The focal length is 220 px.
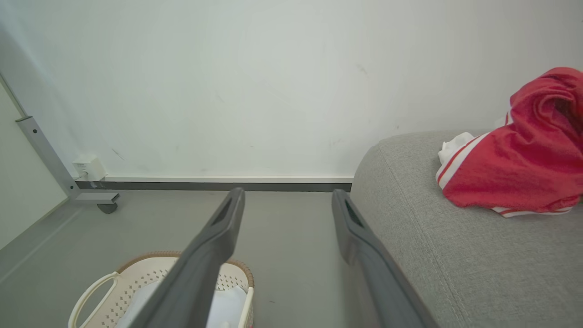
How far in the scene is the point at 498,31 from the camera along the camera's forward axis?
51.5cm

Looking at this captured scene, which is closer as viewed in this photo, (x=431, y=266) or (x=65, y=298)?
(x=431, y=266)

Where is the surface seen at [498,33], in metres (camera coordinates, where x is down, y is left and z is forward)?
(-0.371, -0.520, 0.517)

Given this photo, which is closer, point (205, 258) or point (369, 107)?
point (205, 258)

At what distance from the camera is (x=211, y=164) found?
0.849 meters

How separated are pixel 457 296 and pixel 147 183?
105.1 cm

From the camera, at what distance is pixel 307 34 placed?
0.576 meters

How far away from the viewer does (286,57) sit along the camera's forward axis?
2.010 feet

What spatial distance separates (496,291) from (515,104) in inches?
7.33

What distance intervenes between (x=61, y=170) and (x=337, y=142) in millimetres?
978

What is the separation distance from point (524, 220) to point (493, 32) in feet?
1.866

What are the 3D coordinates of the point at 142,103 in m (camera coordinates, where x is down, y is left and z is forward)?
(-0.261, 0.496, 0.734)

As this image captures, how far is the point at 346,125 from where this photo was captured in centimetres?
70.8

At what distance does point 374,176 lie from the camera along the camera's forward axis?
407 millimetres

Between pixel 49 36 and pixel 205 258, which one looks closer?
pixel 205 258

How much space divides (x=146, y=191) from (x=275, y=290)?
2.409 feet

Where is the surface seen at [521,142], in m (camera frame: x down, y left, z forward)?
(-0.039, -0.233, 0.211)

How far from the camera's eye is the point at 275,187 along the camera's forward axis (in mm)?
870

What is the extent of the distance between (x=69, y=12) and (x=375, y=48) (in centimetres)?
87.6

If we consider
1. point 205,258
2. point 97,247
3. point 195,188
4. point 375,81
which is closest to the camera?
point 205,258

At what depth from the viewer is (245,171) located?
851 mm

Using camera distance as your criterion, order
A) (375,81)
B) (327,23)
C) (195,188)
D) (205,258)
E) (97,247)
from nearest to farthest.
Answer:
1. (205,258)
2. (327,23)
3. (375,81)
4. (97,247)
5. (195,188)

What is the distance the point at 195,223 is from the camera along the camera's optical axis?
76.7cm
